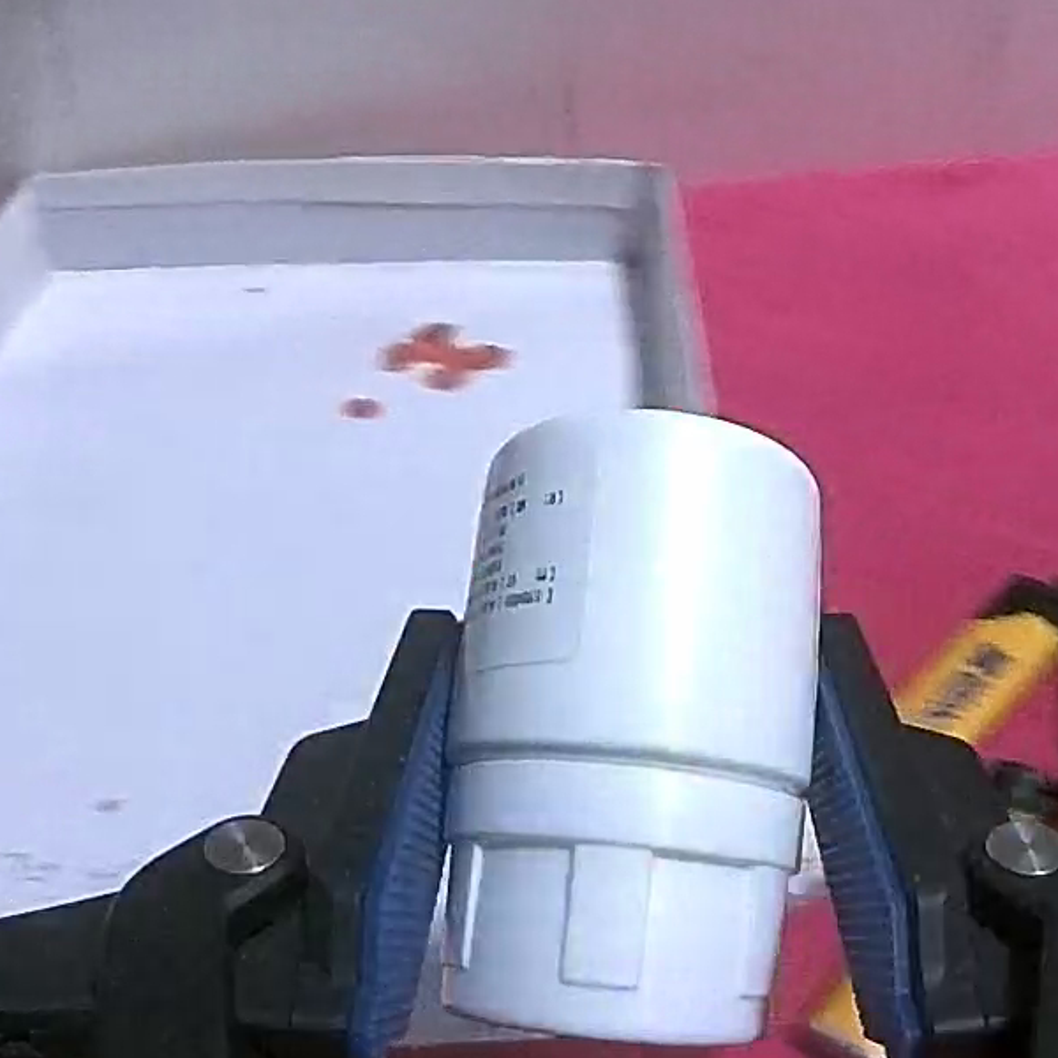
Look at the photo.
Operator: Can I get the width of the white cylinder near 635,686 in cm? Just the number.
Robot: 3.3
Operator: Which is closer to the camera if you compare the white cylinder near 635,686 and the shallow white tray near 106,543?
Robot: white cylinder
